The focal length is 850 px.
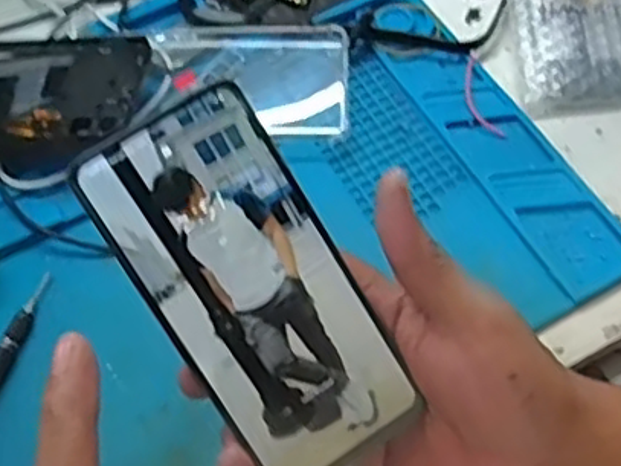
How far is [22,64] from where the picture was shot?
1.731ft

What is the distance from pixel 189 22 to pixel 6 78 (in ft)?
0.385

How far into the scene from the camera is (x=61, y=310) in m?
0.459

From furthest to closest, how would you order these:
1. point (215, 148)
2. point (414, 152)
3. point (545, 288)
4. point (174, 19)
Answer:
point (174, 19) → point (414, 152) → point (545, 288) → point (215, 148)

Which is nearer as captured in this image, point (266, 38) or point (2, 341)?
point (2, 341)

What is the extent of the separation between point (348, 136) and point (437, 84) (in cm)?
6.8

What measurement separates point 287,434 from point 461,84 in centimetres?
26.3

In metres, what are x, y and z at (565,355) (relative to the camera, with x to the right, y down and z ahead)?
(0.131, 0.063, 0.428)

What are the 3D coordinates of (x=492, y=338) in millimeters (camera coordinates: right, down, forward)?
(70, 41, 323)

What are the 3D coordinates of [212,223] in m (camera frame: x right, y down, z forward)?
(-0.038, -0.004, 0.336)

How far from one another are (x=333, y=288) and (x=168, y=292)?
0.066m

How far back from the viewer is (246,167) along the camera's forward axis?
33.8 cm

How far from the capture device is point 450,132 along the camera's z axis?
50.0cm

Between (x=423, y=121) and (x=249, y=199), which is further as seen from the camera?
(x=423, y=121)

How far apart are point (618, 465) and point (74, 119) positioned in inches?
13.36

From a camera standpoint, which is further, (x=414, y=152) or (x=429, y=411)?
(x=414, y=152)

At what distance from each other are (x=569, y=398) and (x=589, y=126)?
0.702 ft

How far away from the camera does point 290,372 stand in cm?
34.3

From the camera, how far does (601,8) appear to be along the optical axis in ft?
1.735

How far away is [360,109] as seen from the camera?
51.8cm

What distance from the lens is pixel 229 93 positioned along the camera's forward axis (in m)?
0.336

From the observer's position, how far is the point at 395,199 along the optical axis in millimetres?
328

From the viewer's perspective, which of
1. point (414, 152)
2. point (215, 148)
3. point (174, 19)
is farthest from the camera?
point (174, 19)
